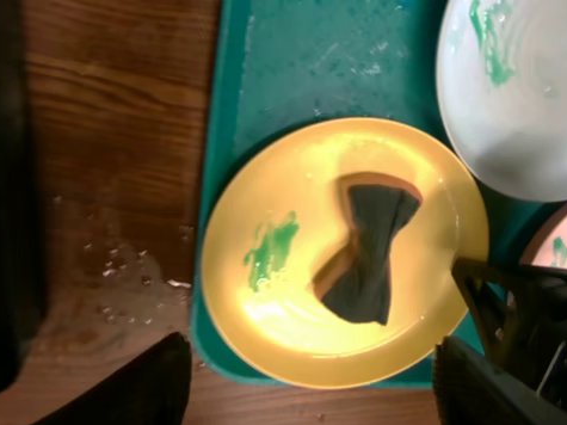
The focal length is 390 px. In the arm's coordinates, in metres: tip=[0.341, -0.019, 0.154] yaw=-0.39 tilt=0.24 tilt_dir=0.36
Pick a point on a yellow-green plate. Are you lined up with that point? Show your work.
Yellow-green plate: at (277, 231)
Where the gripper would land: (268, 199)
Offset right in the picture ≈ 0.006 m
Offset up in the picture ≈ -0.021 m
Picture right, in the arm's axes = (cos(yaw), sin(yaw)) = (cos(-0.39), sin(-0.39)) = (0.925, -0.380)
Picture up, in the arm's axes = (-sin(yaw), cos(yaw)) = (0.380, 0.925)
Move = offset right × picture right + offset up × picture up = 0.006 × (0.925, -0.380) + (-0.021) × (0.380, 0.925) = (-0.002, -0.022) m
Goal = tip + move = (0.341, -0.019) + (-0.002, -0.022) = (0.339, -0.041) m
Length of the move = √((-0.002)² + (-0.022)²) = 0.022 m
Lined up (within 0.02 m)? 0.022 ≥ 0.02, so no
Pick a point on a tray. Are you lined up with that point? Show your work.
Tray: at (321, 60)
Where the gripper would land: (268, 199)
Offset right in the picture ≈ 0.033 m
Offset up in the picture ≈ 0.082 m
Picture right, in the arm's axes = (cos(yaw), sin(yaw)) = (cos(-0.39), sin(-0.39)) = (0.925, -0.380)
Picture up, in the arm's axes = (-sin(yaw), cos(yaw)) = (0.380, 0.925)
Move = offset right × picture right + offset up × picture up = 0.033 × (0.925, -0.380) + 0.082 × (0.380, 0.925) = (0.062, 0.063) m
Goal = tip + move = (0.341, -0.019) + (0.062, 0.063) = (0.403, 0.044) m
Length of the move = √(0.062² + 0.063²) = 0.088 m
Lined up (within 0.02 m)? 0.088 ≥ 0.02, so no
